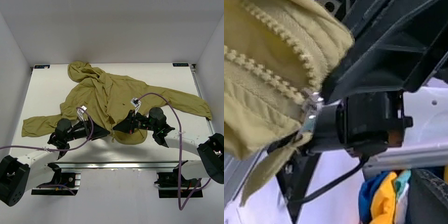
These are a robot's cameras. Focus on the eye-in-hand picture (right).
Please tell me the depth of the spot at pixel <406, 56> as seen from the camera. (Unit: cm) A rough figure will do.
21 cm
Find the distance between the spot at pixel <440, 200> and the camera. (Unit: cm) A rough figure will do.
11 cm
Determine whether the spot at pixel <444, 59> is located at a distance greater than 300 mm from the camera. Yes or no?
no
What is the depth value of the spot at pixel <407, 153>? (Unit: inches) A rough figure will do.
32 in
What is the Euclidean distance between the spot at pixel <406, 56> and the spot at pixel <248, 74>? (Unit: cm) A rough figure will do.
10 cm
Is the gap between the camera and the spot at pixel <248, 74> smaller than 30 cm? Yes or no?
yes
